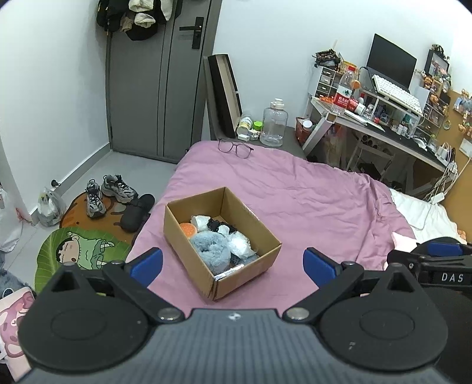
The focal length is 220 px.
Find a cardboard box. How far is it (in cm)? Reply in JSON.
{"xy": [220, 204], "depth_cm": 54.5}
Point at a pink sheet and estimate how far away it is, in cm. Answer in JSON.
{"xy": [338, 212], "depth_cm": 64.9}
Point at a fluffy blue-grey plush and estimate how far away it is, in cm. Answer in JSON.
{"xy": [210, 244], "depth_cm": 42.0}
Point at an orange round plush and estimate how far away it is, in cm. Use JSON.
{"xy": [192, 229], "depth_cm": 47.3}
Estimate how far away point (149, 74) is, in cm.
122.5
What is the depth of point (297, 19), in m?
0.90
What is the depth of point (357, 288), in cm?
7.9
